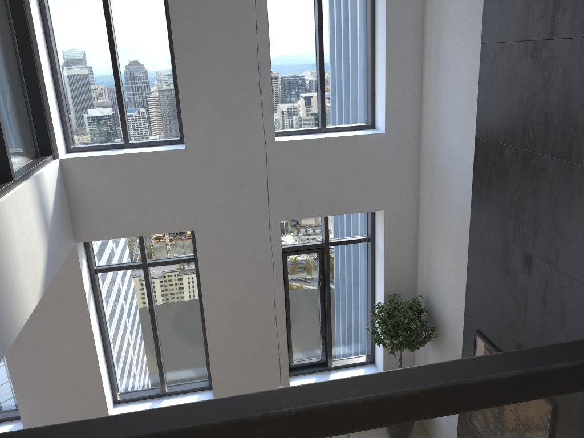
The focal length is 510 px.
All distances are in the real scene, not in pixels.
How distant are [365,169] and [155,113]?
2.52m

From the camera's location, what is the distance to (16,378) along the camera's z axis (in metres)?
5.95

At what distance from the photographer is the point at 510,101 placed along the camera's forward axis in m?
3.72

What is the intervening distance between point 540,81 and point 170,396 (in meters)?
5.77

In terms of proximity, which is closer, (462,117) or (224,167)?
(462,117)

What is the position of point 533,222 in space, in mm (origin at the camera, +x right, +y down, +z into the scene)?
(1715, 22, 3591)

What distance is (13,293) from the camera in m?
3.74

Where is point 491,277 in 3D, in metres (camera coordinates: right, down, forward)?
(1.66, 0.49, 4.21)

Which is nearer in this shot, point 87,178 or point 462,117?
point 462,117

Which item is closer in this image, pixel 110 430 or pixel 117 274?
pixel 110 430

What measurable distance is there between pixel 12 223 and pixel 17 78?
1.73m

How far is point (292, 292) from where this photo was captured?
6816 mm

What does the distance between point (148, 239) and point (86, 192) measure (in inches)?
40.9

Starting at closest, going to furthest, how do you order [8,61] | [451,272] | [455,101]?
1. [8,61]
2. [455,101]
3. [451,272]

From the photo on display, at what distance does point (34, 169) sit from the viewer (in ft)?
15.2

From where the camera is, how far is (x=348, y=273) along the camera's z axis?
6891 mm

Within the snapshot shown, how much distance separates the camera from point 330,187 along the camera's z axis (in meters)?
5.98

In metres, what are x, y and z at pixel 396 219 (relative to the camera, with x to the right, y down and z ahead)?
(1.29, 0.01, 6.27)

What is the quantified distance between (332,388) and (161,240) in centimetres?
586

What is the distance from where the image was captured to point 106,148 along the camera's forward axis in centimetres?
571

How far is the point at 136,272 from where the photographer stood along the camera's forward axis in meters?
6.32

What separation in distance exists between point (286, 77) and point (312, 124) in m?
0.65

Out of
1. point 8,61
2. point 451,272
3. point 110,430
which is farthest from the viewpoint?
point 451,272
